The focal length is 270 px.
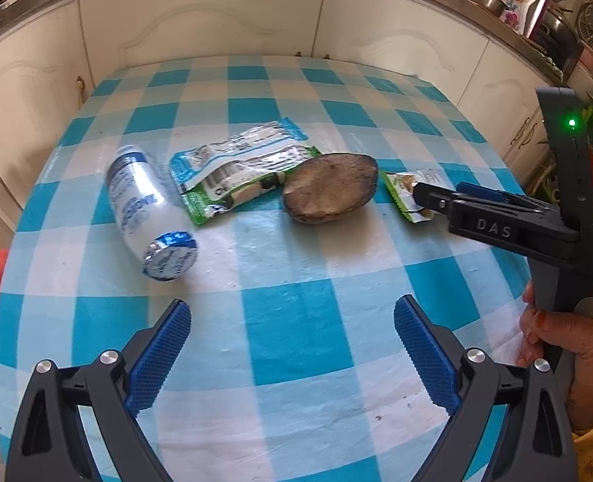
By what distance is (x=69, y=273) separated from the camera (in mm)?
132

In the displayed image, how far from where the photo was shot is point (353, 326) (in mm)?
150

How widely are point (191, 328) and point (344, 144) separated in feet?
0.69

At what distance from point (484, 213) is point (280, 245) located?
0.13 m

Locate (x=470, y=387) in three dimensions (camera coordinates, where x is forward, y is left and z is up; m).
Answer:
(0.054, -0.048, -0.041)

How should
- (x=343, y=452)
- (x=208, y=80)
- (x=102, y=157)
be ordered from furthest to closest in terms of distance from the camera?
(x=208, y=80), (x=102, y=157), (x=343, y=452)

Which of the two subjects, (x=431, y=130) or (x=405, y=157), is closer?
(x=405, y=157)

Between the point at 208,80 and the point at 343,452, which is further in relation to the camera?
the point at 208,80

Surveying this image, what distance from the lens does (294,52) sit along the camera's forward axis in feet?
1.24

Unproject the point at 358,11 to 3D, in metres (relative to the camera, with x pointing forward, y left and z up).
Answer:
(0.316, -0.107, 0.385)

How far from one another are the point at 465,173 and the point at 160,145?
32.9cm

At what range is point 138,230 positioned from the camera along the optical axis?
4.80 inches

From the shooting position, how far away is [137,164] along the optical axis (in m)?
0.14

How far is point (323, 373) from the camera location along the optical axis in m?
0.13

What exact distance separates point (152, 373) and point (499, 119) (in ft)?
3.04

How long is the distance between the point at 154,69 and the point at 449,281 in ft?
1.51

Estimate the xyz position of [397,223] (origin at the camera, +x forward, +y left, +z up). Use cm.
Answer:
(19.9, -7.9, 1.3)

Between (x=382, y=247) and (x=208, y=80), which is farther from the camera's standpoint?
(x=208, y=80)

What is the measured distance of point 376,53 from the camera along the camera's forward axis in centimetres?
39.5

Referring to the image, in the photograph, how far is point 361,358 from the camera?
5.48 inches

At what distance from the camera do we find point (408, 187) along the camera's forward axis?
213mm

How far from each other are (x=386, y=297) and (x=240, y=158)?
0.14 meters

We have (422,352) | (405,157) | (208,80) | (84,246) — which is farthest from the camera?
(208,80)
